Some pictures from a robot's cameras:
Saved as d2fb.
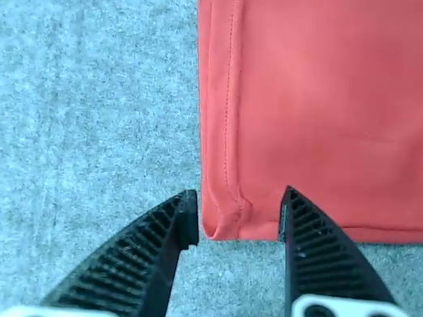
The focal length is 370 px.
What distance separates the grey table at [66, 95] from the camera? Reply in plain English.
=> Roughly 202mm.
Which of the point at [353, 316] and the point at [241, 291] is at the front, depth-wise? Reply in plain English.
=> Closer: the point at [353, 316]
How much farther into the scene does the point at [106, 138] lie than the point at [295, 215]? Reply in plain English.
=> The point at [106, 138] is 86mm farther back.
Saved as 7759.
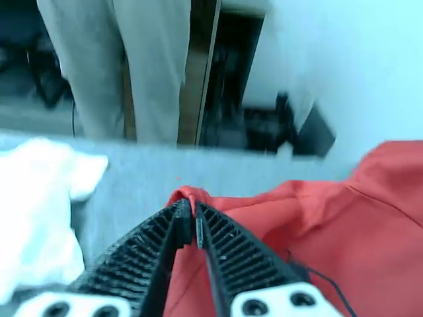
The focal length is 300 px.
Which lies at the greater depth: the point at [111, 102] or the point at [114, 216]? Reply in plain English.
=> The point at [111, 102] sits farther back.
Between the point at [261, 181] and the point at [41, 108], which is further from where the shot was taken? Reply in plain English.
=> Looks like the point at [41, 108].
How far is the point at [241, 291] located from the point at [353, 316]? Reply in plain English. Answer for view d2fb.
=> 132mm
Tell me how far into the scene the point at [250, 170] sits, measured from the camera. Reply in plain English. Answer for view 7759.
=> Estimated at 601mm.
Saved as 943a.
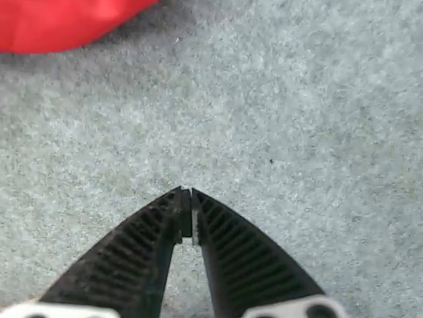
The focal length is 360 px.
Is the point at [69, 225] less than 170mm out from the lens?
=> No.
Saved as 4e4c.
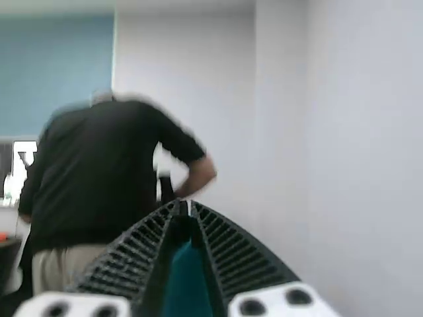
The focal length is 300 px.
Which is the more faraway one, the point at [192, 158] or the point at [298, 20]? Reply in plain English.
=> The point at [298, 20] is more distant.
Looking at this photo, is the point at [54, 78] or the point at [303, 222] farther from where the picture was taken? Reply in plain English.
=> The point at [54, 78], I'd say.
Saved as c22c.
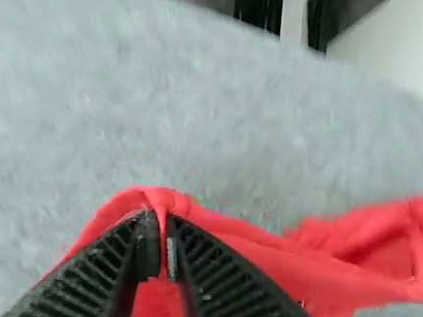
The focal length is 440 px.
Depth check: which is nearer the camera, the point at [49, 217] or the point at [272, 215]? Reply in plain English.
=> The point at [49, 217], it seems.
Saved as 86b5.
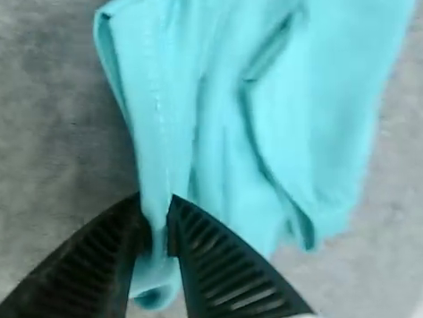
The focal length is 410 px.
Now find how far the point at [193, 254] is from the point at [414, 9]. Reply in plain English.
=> roughly 212mm
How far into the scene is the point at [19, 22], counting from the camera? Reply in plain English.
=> The point at [19, 22] sits about 138mm away.
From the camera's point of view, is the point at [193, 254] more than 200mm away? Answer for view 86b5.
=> No.
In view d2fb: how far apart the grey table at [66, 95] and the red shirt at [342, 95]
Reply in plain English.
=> I'd say 148mm.
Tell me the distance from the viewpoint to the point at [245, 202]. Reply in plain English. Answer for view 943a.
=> Approximately 259mm.
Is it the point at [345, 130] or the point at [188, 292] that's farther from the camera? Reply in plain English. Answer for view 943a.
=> The point at [188, 292] is further.
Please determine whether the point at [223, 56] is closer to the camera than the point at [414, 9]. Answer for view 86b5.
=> Yes.
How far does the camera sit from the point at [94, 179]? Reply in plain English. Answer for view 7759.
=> Around 549mm.
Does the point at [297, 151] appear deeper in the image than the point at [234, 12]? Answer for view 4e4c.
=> No.
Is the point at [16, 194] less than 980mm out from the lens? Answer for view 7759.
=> Yes.
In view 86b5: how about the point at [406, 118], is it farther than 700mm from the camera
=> No.
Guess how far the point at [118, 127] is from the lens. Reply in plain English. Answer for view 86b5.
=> Looks like 176mm.
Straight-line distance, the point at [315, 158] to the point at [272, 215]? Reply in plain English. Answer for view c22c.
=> 79mm or so.
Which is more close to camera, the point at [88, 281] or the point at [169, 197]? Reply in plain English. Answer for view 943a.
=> The point at [88, 281], it seems.
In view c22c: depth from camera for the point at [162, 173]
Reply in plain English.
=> Roughly 386mm from the viewpoint.
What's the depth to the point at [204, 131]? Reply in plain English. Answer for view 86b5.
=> 166mm, roughly.
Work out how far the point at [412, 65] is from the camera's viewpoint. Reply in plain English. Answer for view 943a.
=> I'd estimate 228mm.
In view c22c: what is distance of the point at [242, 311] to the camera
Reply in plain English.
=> Somewhere near 92mm.
